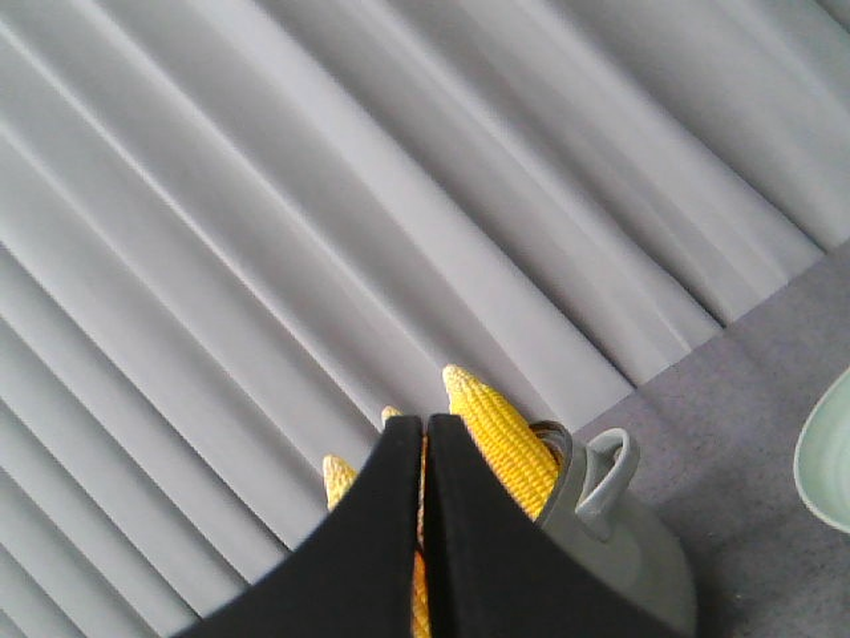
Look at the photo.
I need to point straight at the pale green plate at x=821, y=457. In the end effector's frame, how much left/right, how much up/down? 0.256 m to the right, 0.176 m down
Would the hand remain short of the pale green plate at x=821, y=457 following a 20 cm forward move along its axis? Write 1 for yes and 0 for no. 1
